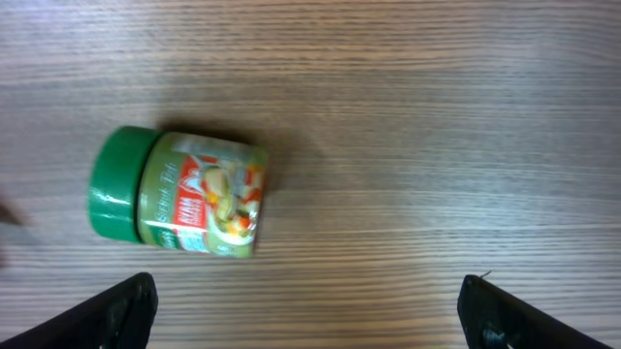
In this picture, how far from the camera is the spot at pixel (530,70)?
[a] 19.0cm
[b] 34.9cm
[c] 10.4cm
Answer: [a] 19.0cm
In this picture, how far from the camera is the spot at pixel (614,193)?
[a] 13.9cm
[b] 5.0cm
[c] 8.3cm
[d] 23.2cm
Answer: [d] 23.2cm
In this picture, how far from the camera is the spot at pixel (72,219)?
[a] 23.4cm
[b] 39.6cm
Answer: [a] 23.4cm
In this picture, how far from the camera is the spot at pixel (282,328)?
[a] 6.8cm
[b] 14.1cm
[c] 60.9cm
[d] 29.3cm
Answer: [d] 29.3cm
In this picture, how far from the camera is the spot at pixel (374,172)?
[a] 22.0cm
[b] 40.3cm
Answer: [a] 22.0cm
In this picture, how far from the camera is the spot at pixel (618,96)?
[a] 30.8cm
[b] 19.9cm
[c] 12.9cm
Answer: [b] 19.9cm
